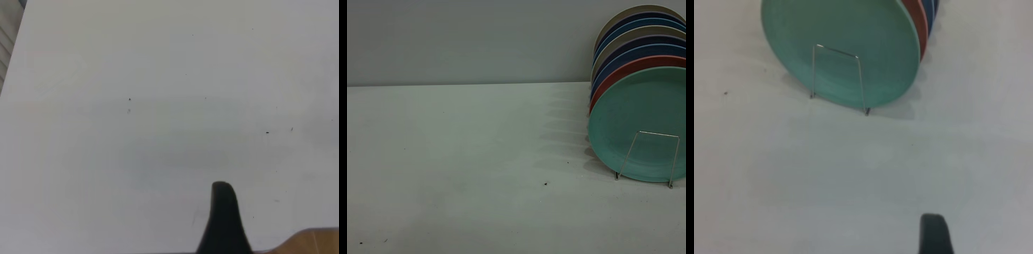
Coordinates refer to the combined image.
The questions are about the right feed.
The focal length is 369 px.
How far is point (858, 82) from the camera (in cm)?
51.9
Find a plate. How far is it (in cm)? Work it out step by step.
Location: (844, 49)
Opposite edges: (777, 57), (922, 57)
Apparent size = 922 - 777 = 145 px
Real size ~ 19.7 cm
Depth = focal length * real size / apparent size = 369 * 19.7 / 145 = 50.1 cm
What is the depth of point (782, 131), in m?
0.50
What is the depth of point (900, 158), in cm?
48.8
